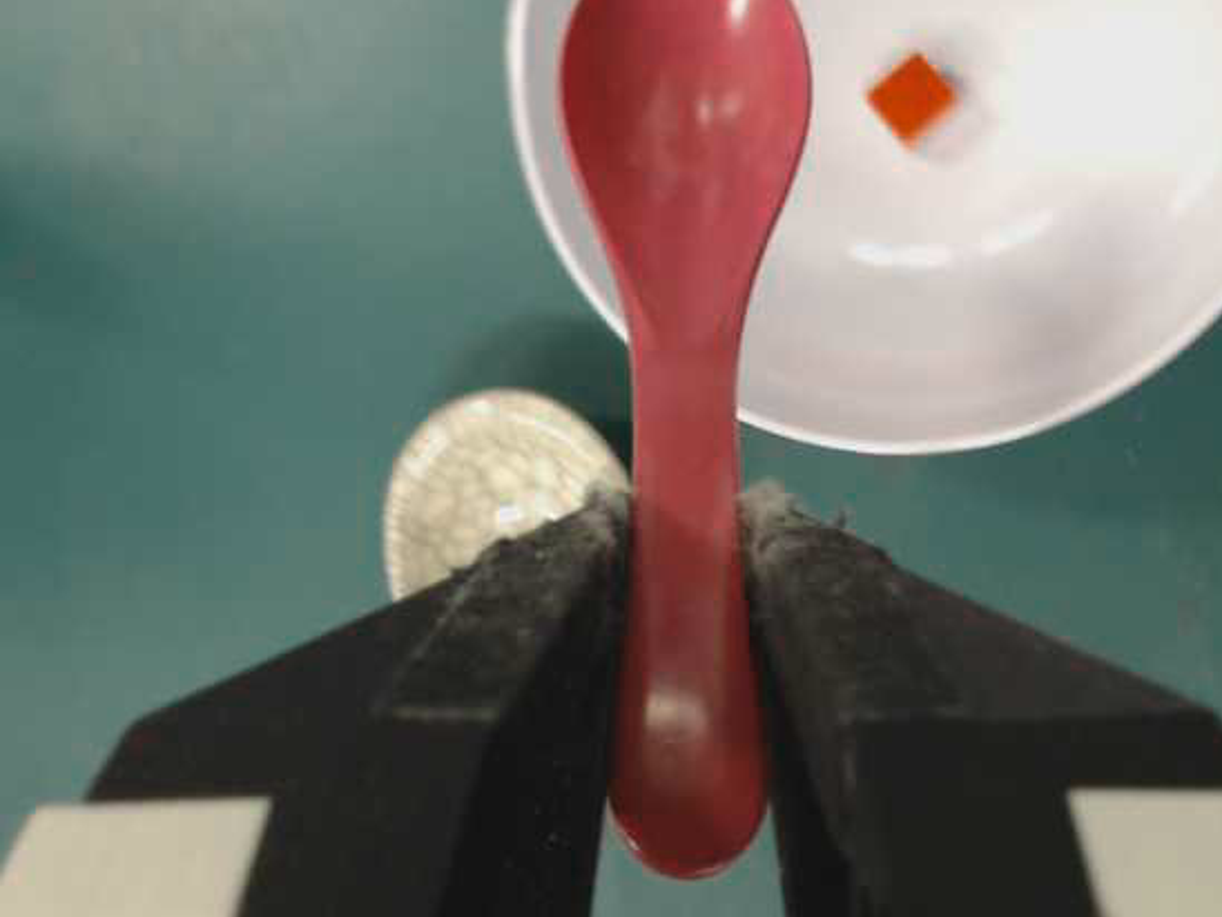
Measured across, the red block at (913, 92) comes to 1.5 cm.
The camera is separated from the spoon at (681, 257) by 16.6 cm.
